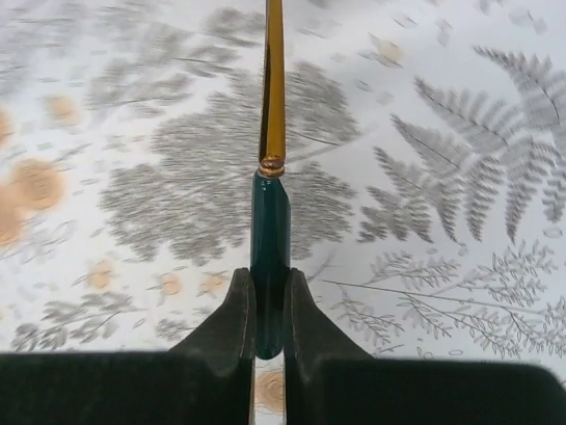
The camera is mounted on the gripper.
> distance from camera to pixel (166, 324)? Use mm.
262 mm
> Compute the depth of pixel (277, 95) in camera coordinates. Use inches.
4.6 in
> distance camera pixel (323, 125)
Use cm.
21.1 cm
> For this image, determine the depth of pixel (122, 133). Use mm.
222 mm
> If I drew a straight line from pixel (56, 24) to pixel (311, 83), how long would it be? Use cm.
13.3 cm
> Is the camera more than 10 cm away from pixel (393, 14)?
yes
